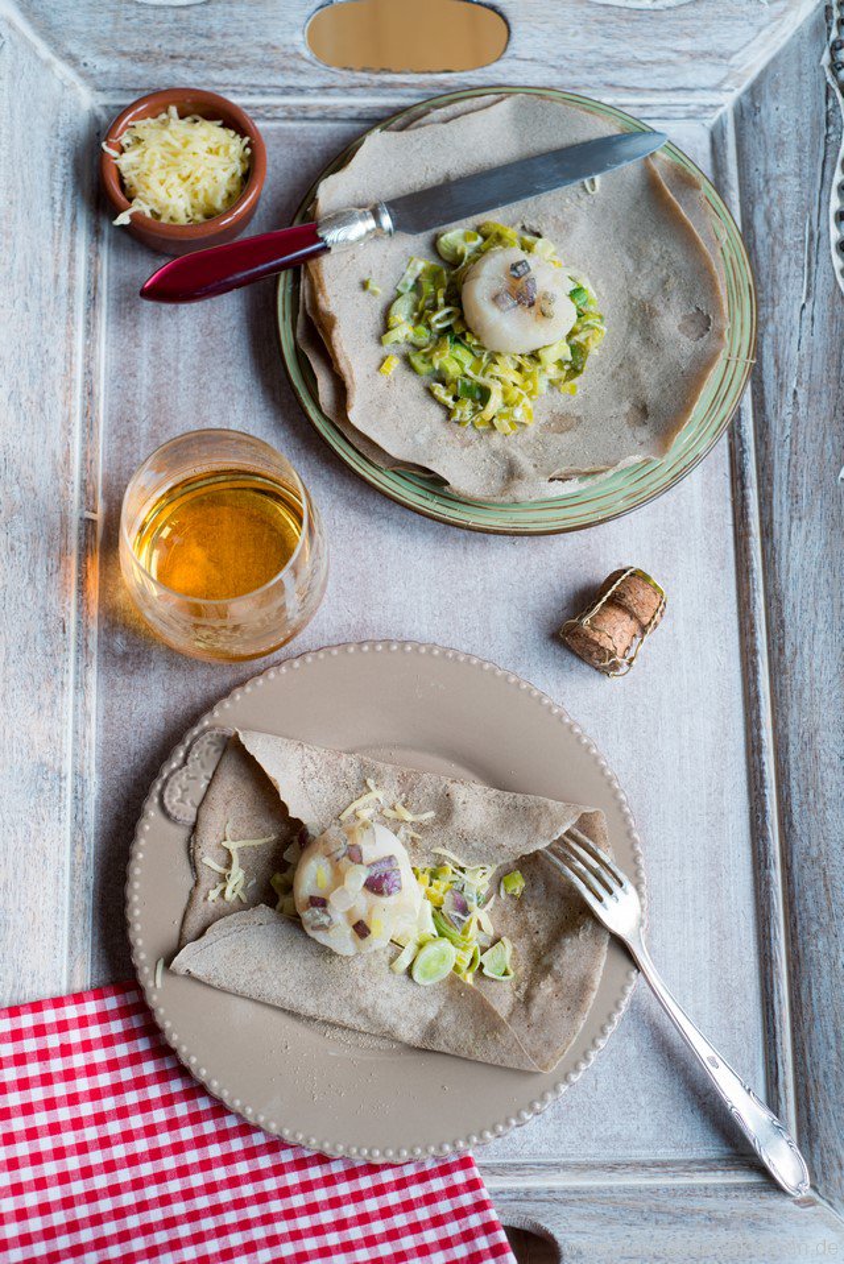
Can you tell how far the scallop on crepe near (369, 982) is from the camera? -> about 736 millimeters
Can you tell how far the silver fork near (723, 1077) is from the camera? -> about 757 millimeters
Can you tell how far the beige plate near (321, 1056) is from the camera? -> about 736 millimeters
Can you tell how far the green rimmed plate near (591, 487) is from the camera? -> about 785 millimeters
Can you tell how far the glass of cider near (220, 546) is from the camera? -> about 783 millimeters
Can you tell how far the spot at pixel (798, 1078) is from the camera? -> about 778 millimeters
